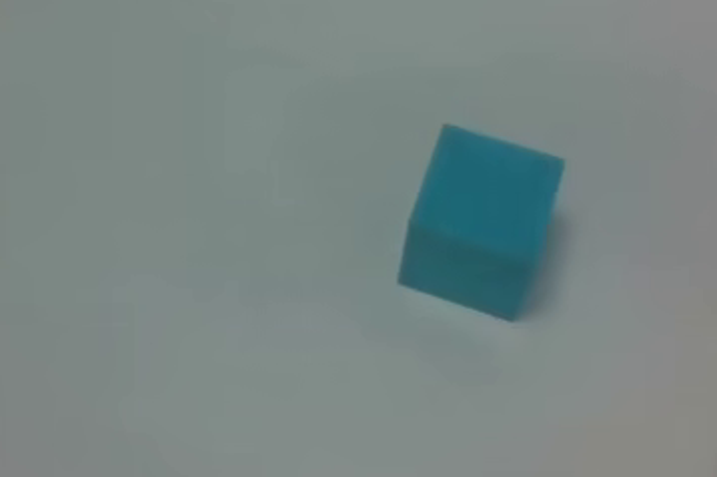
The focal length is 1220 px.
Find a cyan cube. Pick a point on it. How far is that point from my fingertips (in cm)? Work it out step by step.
Where the fingertips would meet: at (255, 434), depth ≈ 12.0 cm
Cyan cube: at (481, 213), depth ≈ 40.0 cm
Forward = object depth − fingertip depth = 40.0 − 12.0 = 28.0 cm
Right of the fingertips ≈ 8.0 cm
Down from the fingertips ≈ -0.3 cm
Total distance = √(forward² + right² + down²) = √(28.0² + 8.0² + (-0.3)²) = 29.1 cm
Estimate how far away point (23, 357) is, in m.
0.414
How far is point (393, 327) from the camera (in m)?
0.422
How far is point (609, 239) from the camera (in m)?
0.446
